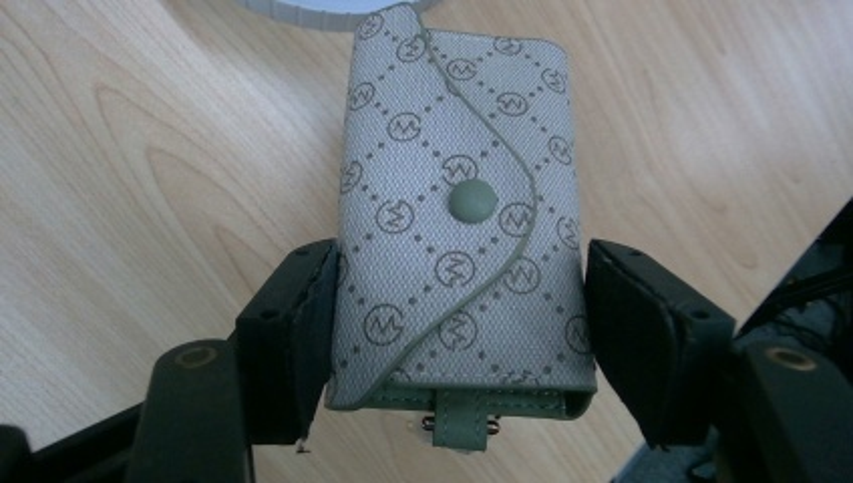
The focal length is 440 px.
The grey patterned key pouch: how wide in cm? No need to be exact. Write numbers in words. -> five centimetres
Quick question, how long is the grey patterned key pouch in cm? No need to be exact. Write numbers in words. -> nine centimetres
